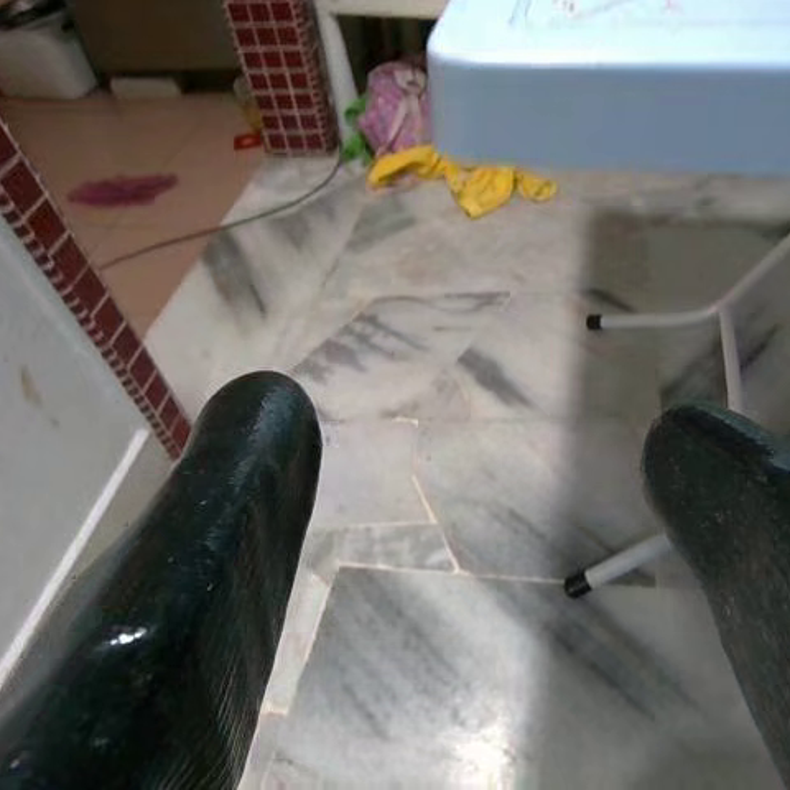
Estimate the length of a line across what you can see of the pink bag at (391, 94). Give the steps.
True size ~ 19.9 cm
Edge pixels: (390, 63), (395, 150)
Size in the image = sqrt((395 - 390)**2 + (150 - 63)**2) = 87 px
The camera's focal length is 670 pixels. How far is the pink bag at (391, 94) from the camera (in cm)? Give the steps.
Depth = focal length * true size / size in the image = 670 * 19.9 / 87 = 153.3 cm
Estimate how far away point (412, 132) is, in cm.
145.5
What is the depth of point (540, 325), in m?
1.16
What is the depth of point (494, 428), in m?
1.02
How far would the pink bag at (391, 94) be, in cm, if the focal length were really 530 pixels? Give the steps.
Depth = focal length * true size / size in the image = 530 * 19.9 / 87 = 121.2 cm
